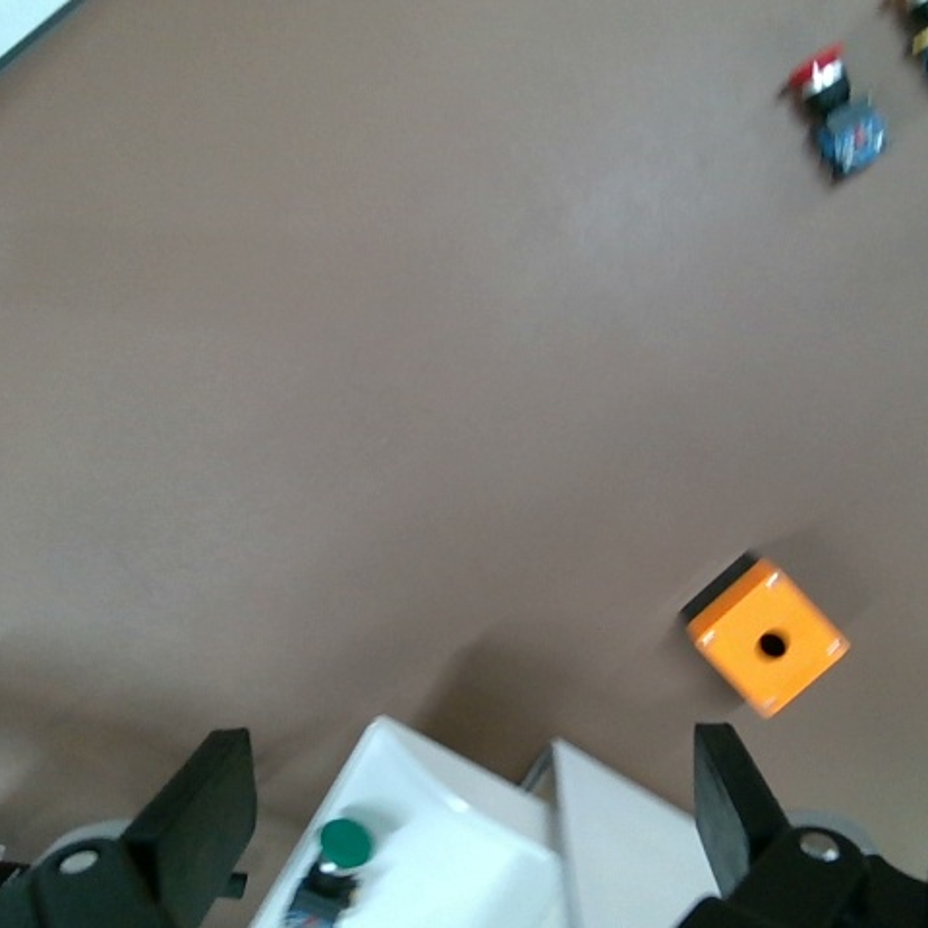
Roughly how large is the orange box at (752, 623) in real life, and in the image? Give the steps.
Real span ~ 9.7 cm
Edge pixels: (714, 582), (809, 684)
Span in the image = sqrt((809 - 714)**2 + (684 - 582)**2) = 139 px
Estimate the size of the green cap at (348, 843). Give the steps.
Real span ~ 3.3 cm
Edge pixels: (321, 843), (372, 843)
Span in the image = 372 - 321 = 51 px
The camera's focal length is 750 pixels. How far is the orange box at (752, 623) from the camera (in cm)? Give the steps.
Distance = focal length * real span / span in the image = 750 * 9.7 / 139 = 52.3 cm
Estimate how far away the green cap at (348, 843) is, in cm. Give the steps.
Distance = focal length * real span / span in the image = 750 * 3.3 / 51 = 48.5 cm
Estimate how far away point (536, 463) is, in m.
0.555
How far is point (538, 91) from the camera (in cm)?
51.8
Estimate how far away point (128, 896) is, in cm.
9.4
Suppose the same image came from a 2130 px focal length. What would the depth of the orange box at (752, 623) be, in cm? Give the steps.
Distance = focal length * real span / span in the image = 2130 * 9.7 / 139 = 148.6 cm
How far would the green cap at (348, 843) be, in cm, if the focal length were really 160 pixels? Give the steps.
Distance = focal length * real span / span in the image = 160 * 3.3 / 51 = 10.4 cm
